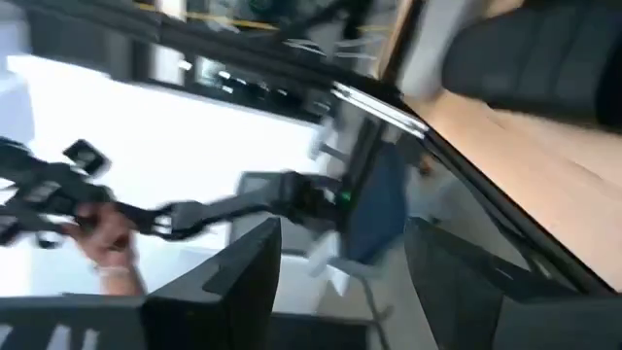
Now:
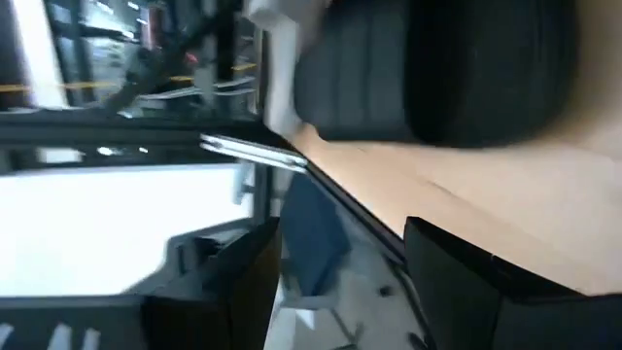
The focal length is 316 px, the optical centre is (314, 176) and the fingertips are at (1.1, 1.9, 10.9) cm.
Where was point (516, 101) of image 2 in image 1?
out of view
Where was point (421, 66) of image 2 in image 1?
out of view
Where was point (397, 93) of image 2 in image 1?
[594, 74]
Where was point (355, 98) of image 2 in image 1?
[543, 72]
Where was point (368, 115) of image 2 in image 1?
[555, 88]
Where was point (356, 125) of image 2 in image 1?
[536, 95]
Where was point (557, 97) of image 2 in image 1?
out of view
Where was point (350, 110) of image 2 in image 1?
[534, 81]
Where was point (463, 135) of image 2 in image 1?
out of view
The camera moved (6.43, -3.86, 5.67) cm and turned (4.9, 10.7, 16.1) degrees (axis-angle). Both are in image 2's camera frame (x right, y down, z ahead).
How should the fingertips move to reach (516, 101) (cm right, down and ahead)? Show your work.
In image 1: out of view, so can't triangulate
Estimated depth ≈ 13.5 cm
Right of the camera = (x − centre x) × depth ÷ focal length = (516 − 314) × 13.5 ÷ 316 = 8.6 cm
Down from the camera = (y − centre y) × depth ÷ focal length = (101 − 176) × 13.5 ÷ 316 = -3.2 cm
Offset = (right, down, depth) − fingertips = (8.6, -3.2, 13.5) − (1.1, 1.9, 10.9) = (7.5, -5.1, 2.6) cm
Would the fingertips close on that exact spot? no
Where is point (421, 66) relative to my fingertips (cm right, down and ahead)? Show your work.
In image 1: out of view, so can't triangulate
Estimated depth ≈ 15.3 cm
Right of the camera = (x − centre x) × depth ÷ focal length = (421 − 314) × 15.3 ÷ 316 = 5.2 cm
Down from the camera = (y − centre y) × depth ÷ focal length = (66 − 176) × 15.3 ÷ 316 = -5.3 cm
Offset = (right, down, depth) − fingertips = (5.2, -5.3, 15.3) − (1.1, 1.9, 10.9) = (4.1, -7.2, 4.4) cm
Would the fingertips close on that exact spot? no
